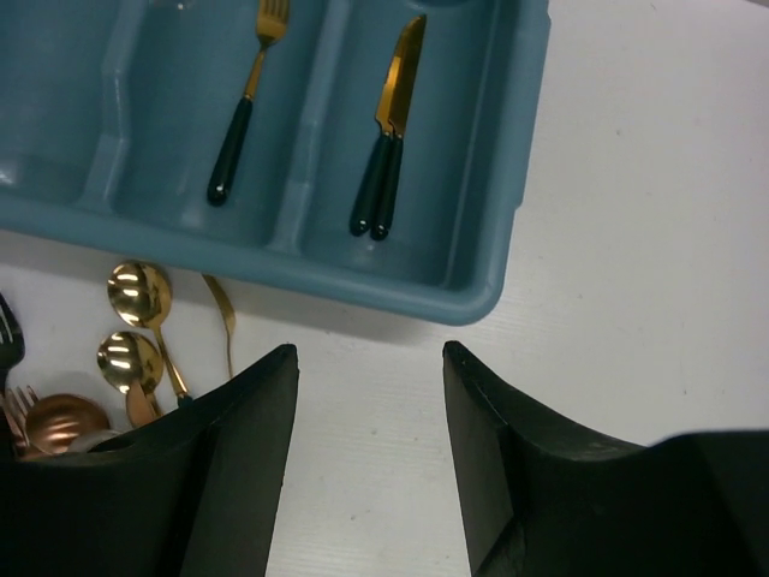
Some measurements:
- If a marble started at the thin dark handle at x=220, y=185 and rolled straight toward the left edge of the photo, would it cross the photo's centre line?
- No.
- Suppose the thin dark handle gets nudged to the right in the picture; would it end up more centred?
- Yes.
